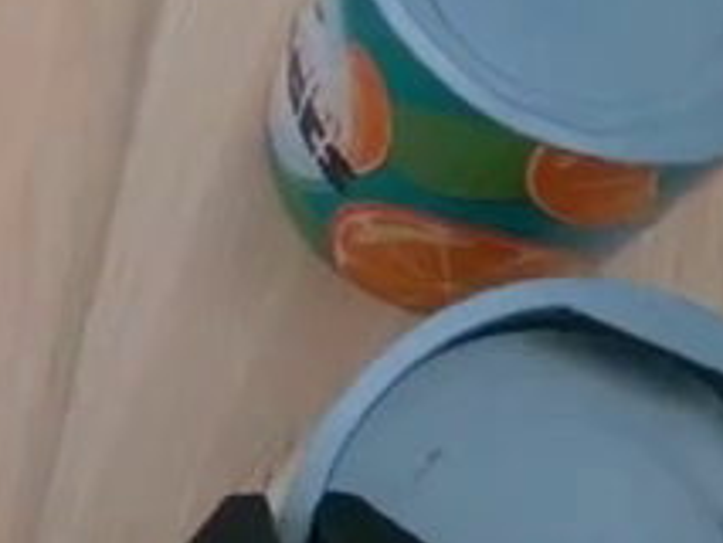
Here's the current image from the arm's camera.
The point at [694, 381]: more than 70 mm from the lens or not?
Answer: Yes
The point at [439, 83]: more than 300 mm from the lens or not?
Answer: No
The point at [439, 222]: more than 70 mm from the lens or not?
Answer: Yes
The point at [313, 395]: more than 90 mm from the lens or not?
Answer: Yes
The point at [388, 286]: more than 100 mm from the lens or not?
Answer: Yes
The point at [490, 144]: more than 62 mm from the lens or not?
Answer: Yes
